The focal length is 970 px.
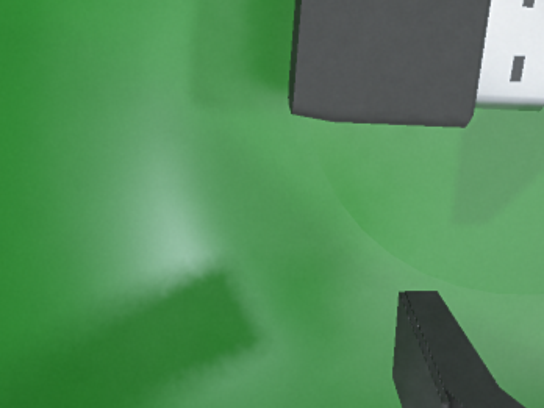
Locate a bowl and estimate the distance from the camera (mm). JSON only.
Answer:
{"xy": [252, 258], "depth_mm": 155}

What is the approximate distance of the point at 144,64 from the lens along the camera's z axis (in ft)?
0.454

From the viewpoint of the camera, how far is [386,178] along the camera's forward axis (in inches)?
6.14

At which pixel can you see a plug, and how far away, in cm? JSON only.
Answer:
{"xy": [422, 21], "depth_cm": 13.5}

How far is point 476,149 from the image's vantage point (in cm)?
15.5

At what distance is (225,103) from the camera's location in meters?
0.148
